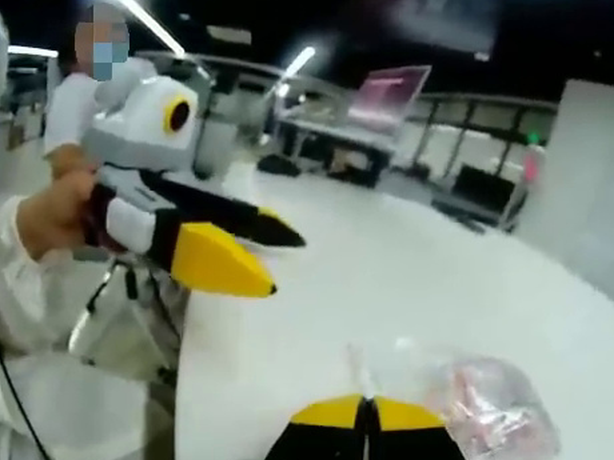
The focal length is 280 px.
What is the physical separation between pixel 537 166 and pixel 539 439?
307.0cm

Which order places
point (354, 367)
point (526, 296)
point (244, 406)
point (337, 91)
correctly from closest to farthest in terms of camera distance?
point (244, 406) < point (354, 367) < point (526, 296) < point (337, 91)

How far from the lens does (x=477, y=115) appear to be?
3618 millimetres

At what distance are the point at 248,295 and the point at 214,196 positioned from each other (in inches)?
5.25

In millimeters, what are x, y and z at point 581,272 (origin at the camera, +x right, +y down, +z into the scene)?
(2439, 296, 1624)

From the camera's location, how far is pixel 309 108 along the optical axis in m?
4.70

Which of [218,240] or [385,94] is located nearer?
[218,240]

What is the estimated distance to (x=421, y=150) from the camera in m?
4.58

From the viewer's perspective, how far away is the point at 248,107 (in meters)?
4.96

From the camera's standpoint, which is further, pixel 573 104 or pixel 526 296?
pixel 573 104

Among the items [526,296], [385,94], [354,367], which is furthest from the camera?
[385,94]

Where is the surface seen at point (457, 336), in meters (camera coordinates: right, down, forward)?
(0.118, 0.084, 0.190)

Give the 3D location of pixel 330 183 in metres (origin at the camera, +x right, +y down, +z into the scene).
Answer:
(0.056, -0.118, 0.705)

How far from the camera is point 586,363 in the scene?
0.17 m

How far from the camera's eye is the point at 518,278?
408 mm

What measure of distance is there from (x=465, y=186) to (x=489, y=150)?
1.16m

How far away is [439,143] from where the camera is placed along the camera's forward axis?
4227 mm

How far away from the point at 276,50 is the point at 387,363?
18.712 feet

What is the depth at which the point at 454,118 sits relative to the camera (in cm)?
397.7

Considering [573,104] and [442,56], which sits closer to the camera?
[442,56]

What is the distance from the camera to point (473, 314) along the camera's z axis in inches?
9.17

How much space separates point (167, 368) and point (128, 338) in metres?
0.21

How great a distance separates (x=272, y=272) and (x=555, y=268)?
0.98 meters
